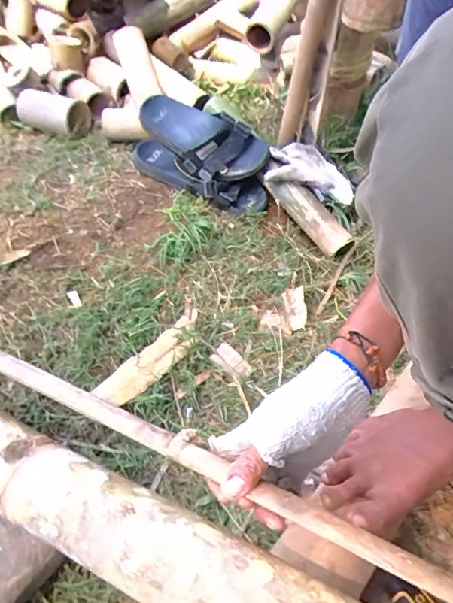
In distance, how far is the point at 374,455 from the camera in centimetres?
44.7

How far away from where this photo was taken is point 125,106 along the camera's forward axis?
96.8cm

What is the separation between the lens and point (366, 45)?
75.5cm

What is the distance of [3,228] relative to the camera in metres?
0.79

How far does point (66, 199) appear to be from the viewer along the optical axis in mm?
833

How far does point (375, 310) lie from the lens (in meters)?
0.41

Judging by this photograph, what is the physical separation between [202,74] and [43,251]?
23.26 inches

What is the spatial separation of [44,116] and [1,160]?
138 millimetres

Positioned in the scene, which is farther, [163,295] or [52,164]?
[52,164]

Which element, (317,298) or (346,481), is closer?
(346,481)

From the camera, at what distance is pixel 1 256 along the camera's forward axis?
74.4 cm

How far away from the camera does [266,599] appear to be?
12.05 inches

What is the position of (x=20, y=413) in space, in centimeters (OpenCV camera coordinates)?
(-29.2, 15.8, 61.3)

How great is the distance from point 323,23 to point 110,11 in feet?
2.69

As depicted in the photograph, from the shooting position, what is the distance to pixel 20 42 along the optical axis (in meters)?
1.09

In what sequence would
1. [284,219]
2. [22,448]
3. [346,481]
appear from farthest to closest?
[284,219] > [346,481] > [22,448]

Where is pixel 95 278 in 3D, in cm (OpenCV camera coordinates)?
(-22.0, -3.9, 73.0)

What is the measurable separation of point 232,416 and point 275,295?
22.8 centimetres

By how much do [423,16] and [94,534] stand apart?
0.42 m

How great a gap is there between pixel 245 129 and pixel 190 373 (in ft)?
1.51

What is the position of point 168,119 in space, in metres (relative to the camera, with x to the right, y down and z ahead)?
(-0.115, -0.366, 0.868)

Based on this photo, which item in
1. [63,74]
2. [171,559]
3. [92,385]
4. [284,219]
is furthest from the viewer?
[63,74]

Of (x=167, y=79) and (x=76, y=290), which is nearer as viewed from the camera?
(x=76, y=290)
